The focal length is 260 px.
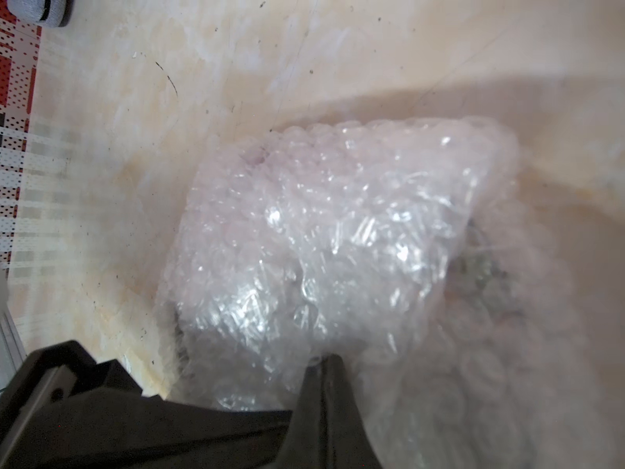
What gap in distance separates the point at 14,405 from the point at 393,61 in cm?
18.4

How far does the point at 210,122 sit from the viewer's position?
173 millimetres

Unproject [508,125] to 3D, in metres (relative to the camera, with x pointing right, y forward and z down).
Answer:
(0.064, 0.083, -0.033)

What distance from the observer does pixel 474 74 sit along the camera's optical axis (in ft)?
0.29

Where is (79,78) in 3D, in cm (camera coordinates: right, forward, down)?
(-27.1, 31.3, -16.9)

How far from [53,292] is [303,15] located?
405 mm

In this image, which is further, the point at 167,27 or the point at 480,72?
the point at 167,27

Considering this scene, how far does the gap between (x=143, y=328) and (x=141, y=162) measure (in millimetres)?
126

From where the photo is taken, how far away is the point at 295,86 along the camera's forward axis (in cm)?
13.4

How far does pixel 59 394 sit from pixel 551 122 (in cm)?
20.0

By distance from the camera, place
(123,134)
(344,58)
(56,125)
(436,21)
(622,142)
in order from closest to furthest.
(622,142) → (436,21) → (344,58) → (123,134) → (56,125)

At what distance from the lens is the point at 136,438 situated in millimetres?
82

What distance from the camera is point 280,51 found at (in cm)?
14.1

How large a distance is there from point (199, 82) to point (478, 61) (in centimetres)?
16.9

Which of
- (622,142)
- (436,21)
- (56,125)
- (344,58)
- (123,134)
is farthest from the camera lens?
(56,125)

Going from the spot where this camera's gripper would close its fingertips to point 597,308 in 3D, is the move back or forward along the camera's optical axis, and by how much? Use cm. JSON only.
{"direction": "back", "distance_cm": 2.3}

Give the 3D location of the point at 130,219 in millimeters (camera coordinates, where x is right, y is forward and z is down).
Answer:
(-155, 229, -12)

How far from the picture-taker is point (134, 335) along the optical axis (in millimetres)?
217

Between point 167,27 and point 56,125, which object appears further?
point 56,125

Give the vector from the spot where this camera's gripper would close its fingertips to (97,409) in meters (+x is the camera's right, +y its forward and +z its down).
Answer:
(-0.073, -0.008, 0.003)

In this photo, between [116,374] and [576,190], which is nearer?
[576,190]

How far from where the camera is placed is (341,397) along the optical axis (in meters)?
0.07

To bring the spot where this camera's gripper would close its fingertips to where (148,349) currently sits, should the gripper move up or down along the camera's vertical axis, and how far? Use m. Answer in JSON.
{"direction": "down", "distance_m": 0.032}

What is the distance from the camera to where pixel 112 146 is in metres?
0.26

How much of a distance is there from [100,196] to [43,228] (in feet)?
0.61

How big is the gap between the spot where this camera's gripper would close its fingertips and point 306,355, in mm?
14

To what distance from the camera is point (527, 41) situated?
8.2 centimetres
